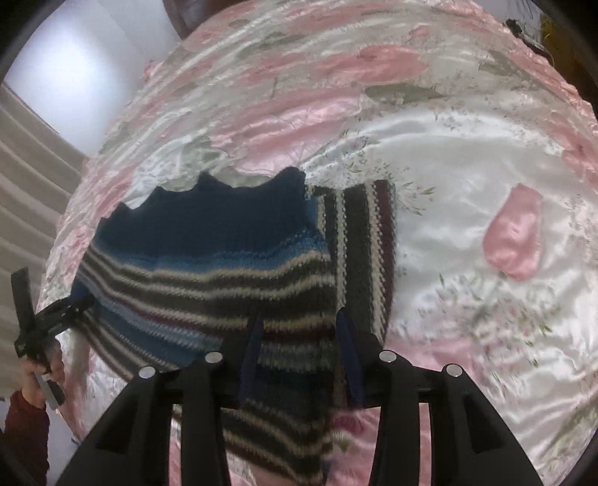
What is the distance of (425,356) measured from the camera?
0.416ft

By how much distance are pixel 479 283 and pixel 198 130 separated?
46.3cm

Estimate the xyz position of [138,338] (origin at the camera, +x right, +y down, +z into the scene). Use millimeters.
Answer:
(-191, 101, 213)

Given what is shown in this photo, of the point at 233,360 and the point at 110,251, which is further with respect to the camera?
the point at 110,251

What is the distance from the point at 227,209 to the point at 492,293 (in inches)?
10.42

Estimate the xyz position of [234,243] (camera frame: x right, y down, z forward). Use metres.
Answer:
(-0.062, -0.011, 0.217)

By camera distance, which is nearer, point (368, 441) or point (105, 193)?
point (368, 441)

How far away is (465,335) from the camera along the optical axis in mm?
119

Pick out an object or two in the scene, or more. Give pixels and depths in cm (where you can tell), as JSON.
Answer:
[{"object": "sweater", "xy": [209, 272], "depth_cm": 21.0}, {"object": "sleeve", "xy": [366, 246], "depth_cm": 15.8}, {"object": "beige curtain", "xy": [26, 186]}]

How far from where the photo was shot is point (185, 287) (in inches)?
8.36

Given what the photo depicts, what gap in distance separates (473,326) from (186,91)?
0.753m

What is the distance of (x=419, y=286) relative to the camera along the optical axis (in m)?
0.148

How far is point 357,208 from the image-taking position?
169 mm

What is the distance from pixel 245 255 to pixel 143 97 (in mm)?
938

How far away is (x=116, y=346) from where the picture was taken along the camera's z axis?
0.762ft

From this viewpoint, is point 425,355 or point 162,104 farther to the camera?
point 162,104

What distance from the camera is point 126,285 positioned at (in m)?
0.245

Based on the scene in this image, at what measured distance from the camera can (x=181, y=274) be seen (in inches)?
8.71
